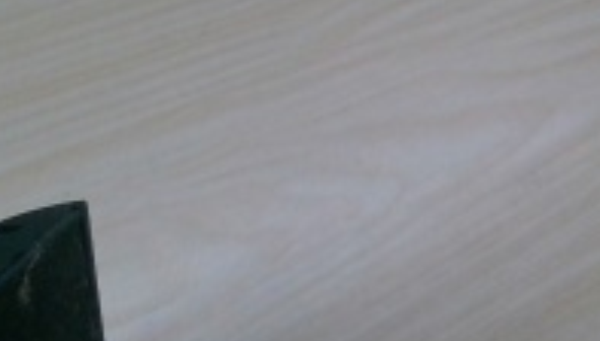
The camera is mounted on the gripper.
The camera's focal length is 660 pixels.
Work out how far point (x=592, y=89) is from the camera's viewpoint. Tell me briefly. The depth of point (x=592, y=89) is 0.208 metres.
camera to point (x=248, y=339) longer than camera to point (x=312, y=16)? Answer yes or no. no
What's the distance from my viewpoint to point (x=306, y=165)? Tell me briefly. Measured from the camera, point (x=306, y=165) is 0.195 metres away.
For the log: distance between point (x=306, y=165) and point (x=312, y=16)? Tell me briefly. Straight-line distance, point (x=306, y=165) to point (x=312, y=16): 0.063 metres.
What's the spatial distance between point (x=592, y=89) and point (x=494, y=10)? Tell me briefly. From point (x=592, y=89) to point (x=494, y=10) it is 0.046 metres.
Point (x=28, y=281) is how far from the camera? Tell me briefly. The depth of point (x=28, y=281) is 0.076 metres.
